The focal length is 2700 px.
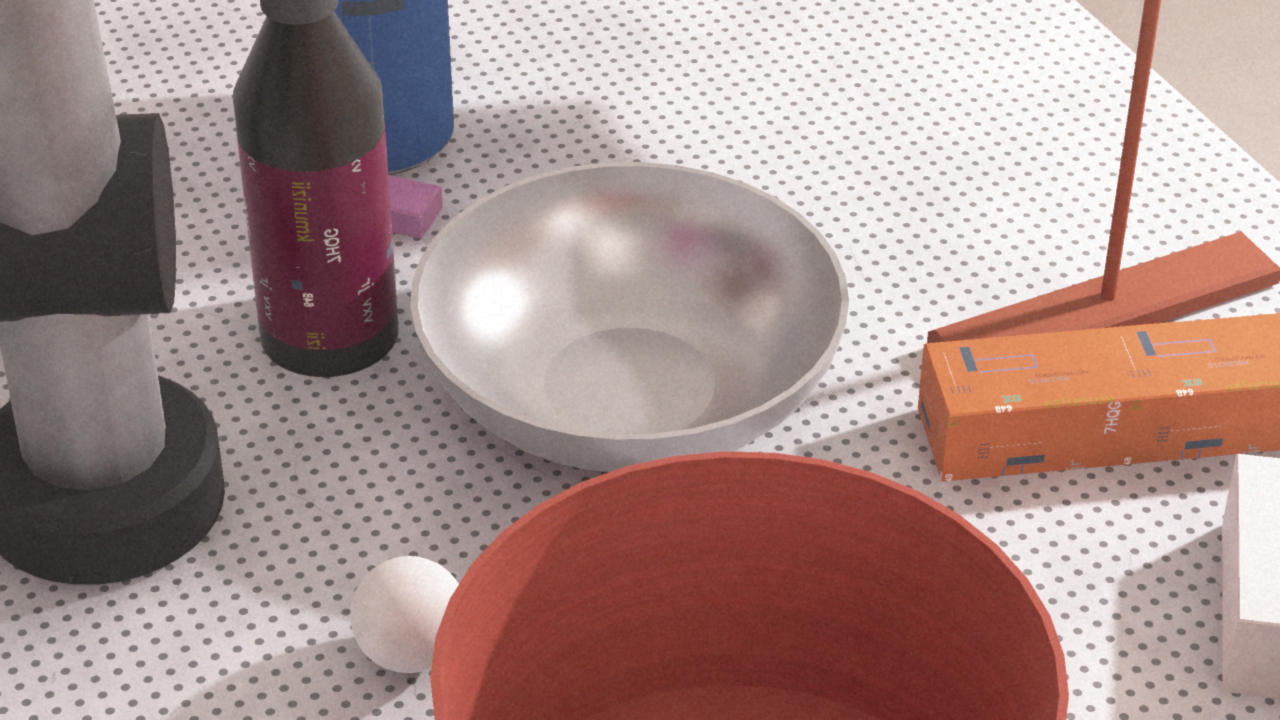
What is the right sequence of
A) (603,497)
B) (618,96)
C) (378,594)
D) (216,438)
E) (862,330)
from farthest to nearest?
(618,96)
(862,330)
(216,438)
(378,594)
(603,497)

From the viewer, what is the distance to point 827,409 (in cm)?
111.3

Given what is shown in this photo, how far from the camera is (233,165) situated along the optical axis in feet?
4.067

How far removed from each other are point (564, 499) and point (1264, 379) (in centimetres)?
32.4

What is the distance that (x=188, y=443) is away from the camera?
1.044m

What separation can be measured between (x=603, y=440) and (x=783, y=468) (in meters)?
0.118

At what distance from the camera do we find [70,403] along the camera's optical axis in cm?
99.5

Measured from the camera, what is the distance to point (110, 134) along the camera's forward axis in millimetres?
932

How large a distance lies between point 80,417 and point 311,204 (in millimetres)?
132

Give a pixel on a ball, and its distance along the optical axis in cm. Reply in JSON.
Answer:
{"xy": [401, 612], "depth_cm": 97.2}

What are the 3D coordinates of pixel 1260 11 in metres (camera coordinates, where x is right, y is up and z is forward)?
(0.599, 0.336, 2.601)

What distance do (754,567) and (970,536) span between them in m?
0.092

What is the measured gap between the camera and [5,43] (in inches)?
34.13

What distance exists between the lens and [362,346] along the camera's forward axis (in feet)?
3.685

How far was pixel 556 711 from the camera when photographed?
96.4cm

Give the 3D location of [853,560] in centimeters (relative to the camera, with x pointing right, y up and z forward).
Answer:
(7.4, -7.0, 93.9)

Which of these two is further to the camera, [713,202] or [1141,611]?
[713,202]

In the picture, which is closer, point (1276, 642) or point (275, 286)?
point (1276, 642)
